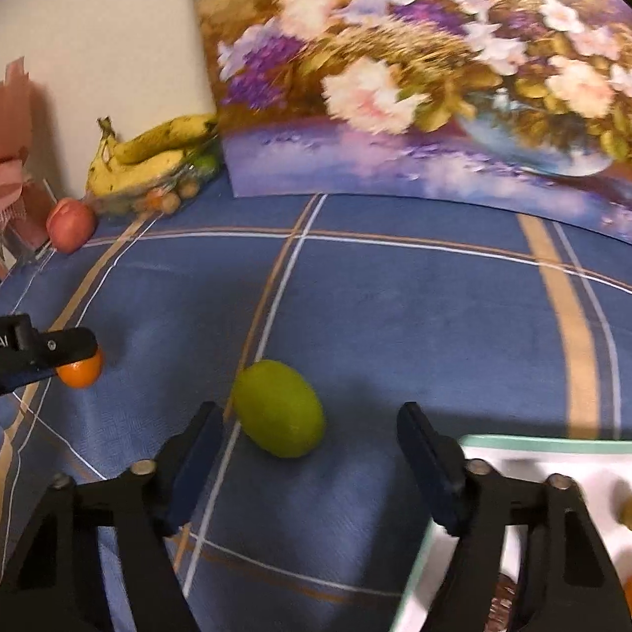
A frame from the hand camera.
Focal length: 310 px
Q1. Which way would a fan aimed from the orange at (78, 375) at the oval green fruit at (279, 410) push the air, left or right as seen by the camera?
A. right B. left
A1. A

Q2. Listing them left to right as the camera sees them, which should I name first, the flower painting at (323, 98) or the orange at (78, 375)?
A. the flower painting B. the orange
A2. B

